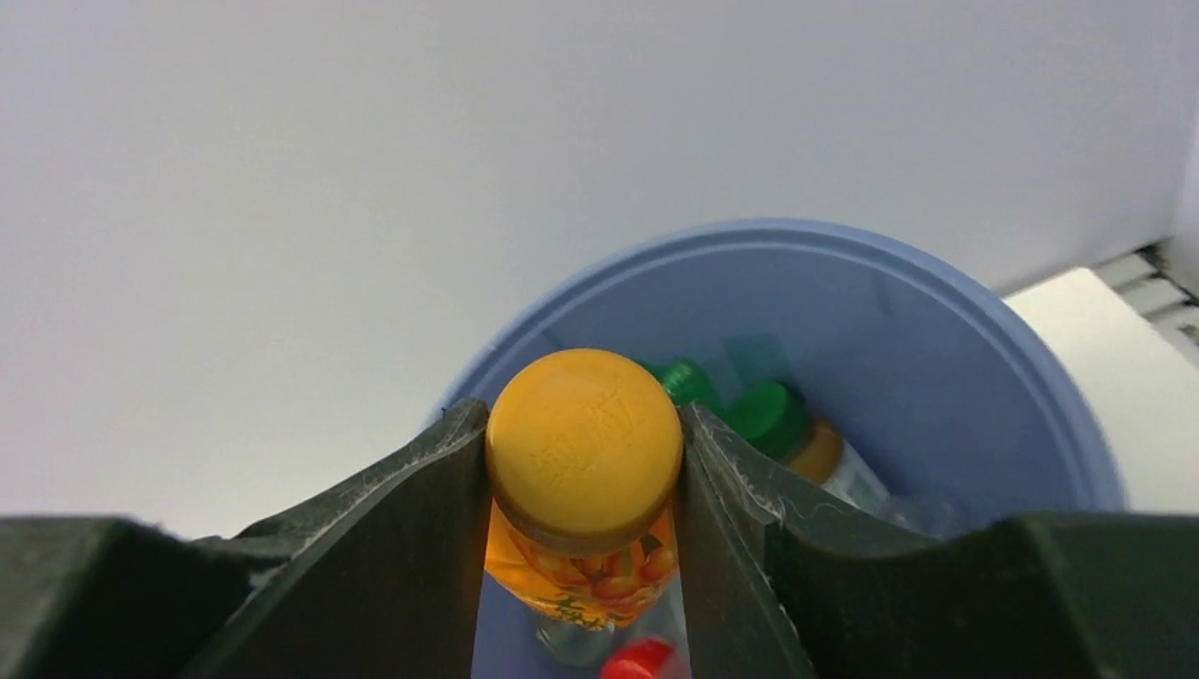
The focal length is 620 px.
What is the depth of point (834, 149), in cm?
35.6
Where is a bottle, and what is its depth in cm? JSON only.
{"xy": [584, 427], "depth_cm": 11.2}
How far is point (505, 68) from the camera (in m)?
0.300
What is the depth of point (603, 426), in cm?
11.2
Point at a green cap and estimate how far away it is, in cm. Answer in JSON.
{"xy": [768, 418], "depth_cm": 29.7}
